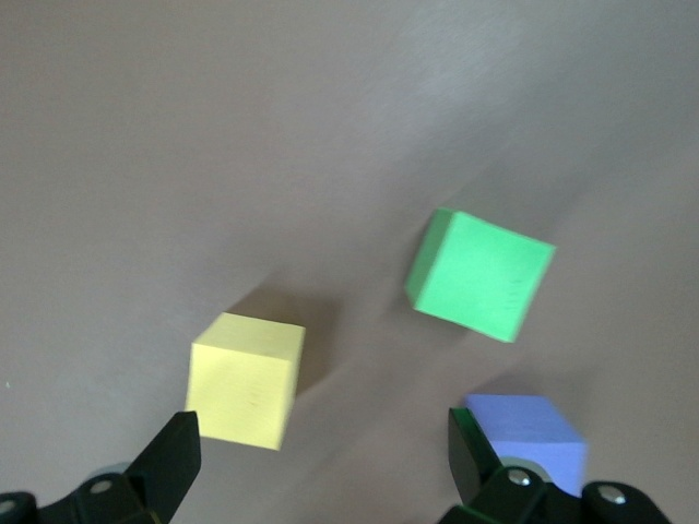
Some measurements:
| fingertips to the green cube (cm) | 12.6 |
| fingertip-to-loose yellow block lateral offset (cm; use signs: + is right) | -5.1 |
